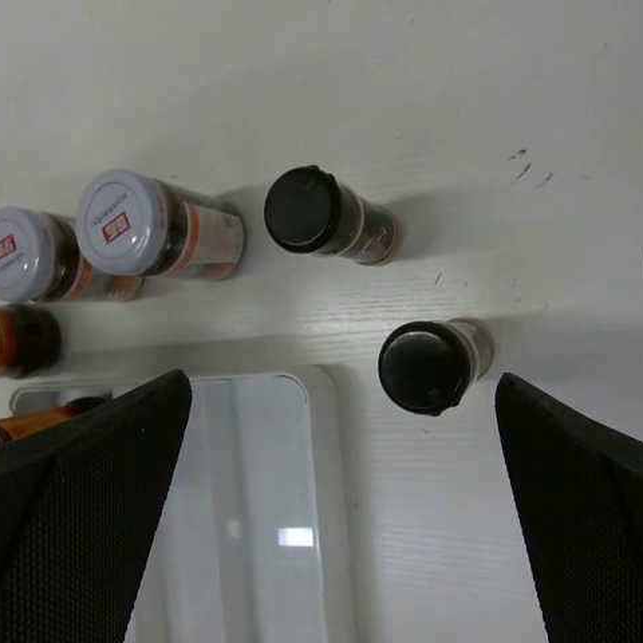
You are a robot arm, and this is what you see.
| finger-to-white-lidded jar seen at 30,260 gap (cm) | 27.4 |
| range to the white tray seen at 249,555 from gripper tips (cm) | 28.4 |
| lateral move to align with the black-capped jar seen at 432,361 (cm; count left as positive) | -3.5 |
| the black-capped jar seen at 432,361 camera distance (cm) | 22.4 |
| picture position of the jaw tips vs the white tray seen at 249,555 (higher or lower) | higher |
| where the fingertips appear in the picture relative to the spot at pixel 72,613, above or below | above |
